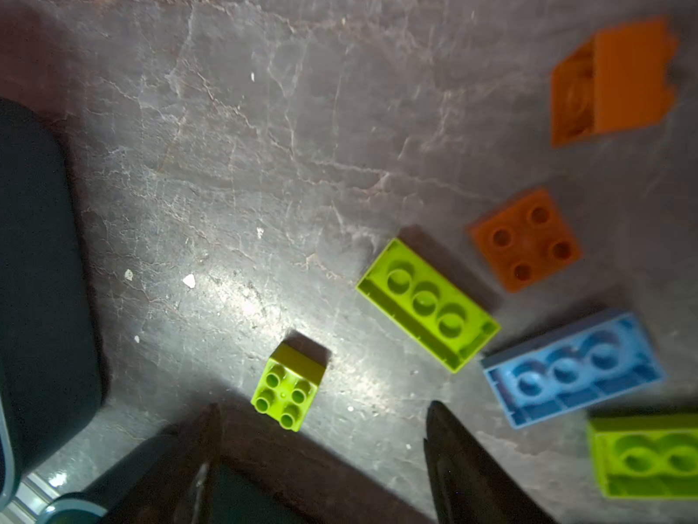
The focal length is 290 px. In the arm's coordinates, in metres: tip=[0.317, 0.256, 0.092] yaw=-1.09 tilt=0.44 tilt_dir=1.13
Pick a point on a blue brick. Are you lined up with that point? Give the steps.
Blue brick: at (573, 367)
Going straight down, the gripper lands at: (354, 330)
Error right in the image ~ 0.104 m
Error up in the image ~ -0.004 m
Image right, in the arm's axes = (cos(yaw), sin(yaw)) = (cos(-1.09), sin(-1.09)) = (0.462, -0.887)
Image up, in the arm's axes = (-sin(yaw), cos(yaw)) = (0.887, 0.462)
Move = error right * image right + error up * image up = 0.104 * (0.462, -0.887) + (-0.004) * (0.887, 0.462) = (0.044, -0.094) m
Goal = tip + move = (0.317, 0.256) + (0.044, -0.094) = (0.361, 0.162) m
Length of the move = sqrt(0.044**2 + (-0.094)**2) = 0.104 m
Lined up (within 0.02 m)? 0.104 >= 0.02, so no
